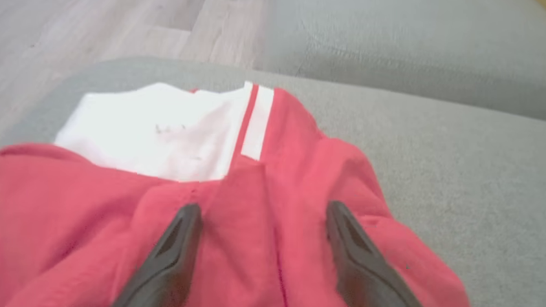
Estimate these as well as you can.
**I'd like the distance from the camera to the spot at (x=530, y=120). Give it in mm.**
331 mm

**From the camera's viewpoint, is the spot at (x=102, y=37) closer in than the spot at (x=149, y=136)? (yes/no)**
No

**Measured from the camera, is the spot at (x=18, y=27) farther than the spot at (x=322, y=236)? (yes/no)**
Yes

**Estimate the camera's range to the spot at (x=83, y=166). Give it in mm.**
113 mm

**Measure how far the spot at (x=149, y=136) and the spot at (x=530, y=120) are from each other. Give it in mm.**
374 mm

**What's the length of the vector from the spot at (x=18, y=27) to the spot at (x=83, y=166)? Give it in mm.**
1196 mm

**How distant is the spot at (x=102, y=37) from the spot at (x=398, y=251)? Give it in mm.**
1124 mm

